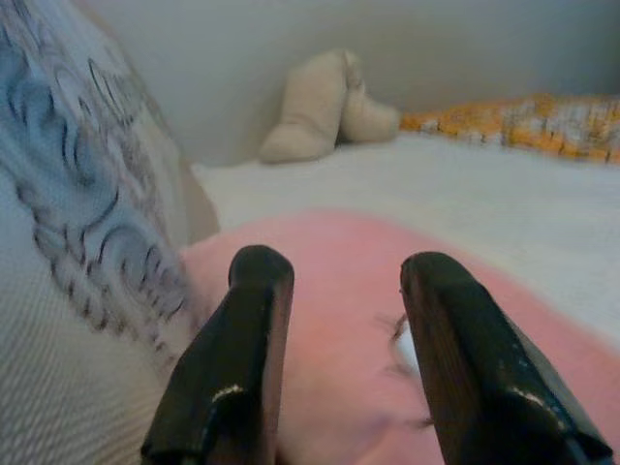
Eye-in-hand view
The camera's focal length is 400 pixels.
<question>please estimate depth for the orange patterned cloth near (522,121)</question>
<answer>1.354 m.</answer>
<question>Is pixel (93,227) less than 0.3 m from the camera? Answer yes or no.</question>
<answer>Yes.</answer>
<question>Pixel (215,204) is how far from the camera?</question>
<answer>0.913 m.</answer>
<question>I'd like the distance from the camera to pixel (483,301).</question>
<answer>0.074 m.</answer>
<question>Pixel (470,154) is how far from the camera?</question>
<answer>1.111 m.</answer>
<question>If I'm looking through this camera, how far away is pixel (465,231)?</question>
<answer>0.680 m.</answer>
